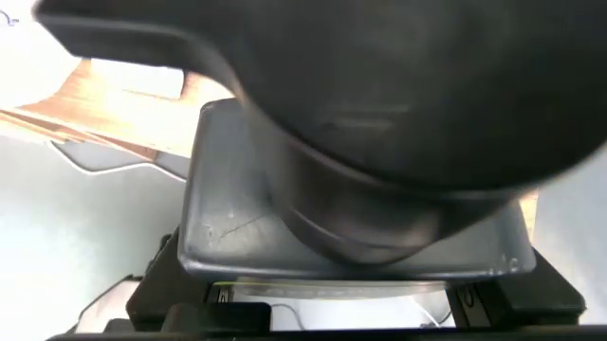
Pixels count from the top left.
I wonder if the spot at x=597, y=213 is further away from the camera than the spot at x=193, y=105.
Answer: yes
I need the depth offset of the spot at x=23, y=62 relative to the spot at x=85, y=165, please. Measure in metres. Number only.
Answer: -0.688
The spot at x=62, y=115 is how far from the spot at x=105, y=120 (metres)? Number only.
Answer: 0.057
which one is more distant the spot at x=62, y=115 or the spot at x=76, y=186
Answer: spot at x=76, y=186
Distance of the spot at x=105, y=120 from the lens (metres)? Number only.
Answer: 0.402
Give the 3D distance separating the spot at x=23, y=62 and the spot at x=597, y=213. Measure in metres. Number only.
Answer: 1.734
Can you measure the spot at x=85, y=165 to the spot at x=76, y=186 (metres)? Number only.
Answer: 0.077
